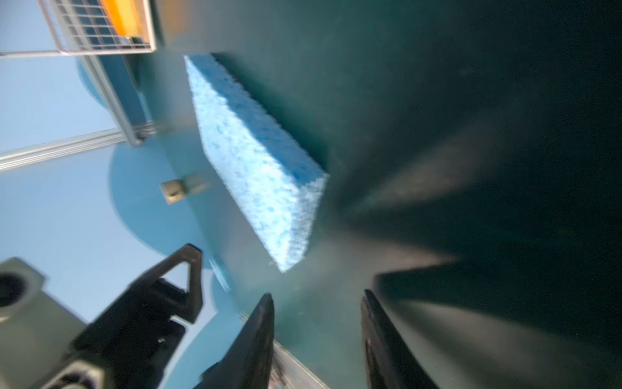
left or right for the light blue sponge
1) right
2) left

2)

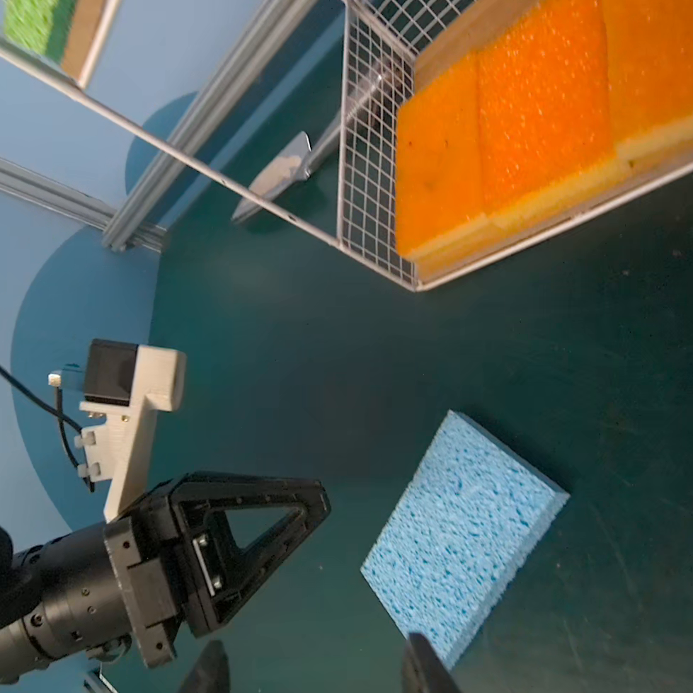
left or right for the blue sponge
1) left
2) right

2)

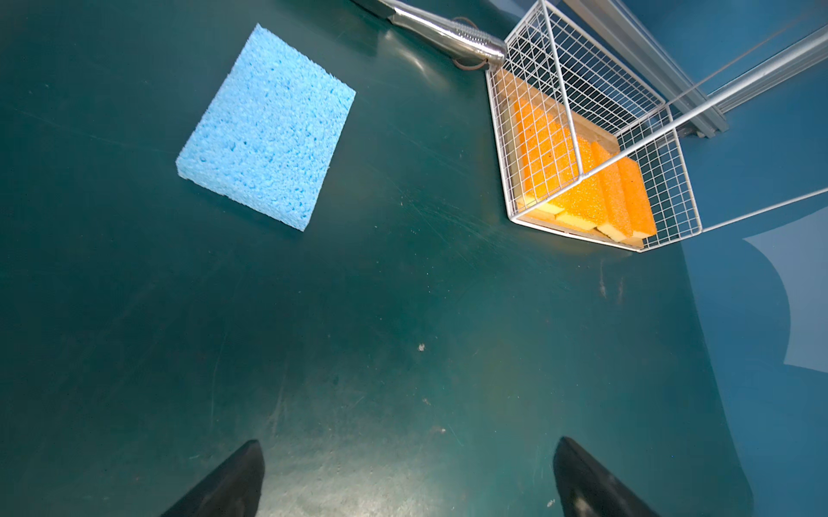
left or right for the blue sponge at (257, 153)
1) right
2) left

2)

